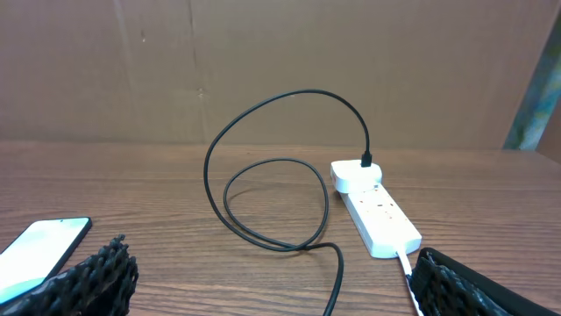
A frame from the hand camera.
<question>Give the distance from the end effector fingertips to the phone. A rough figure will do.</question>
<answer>About 37 cm</answer>
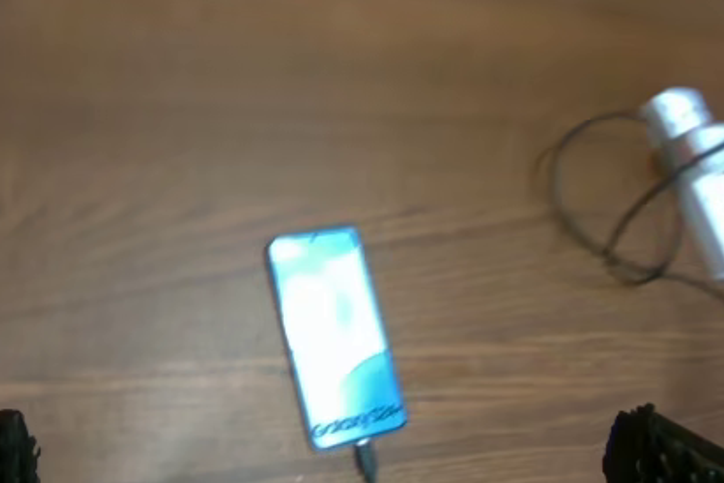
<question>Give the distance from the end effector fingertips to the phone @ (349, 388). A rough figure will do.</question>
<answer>About 33 cm</answer>
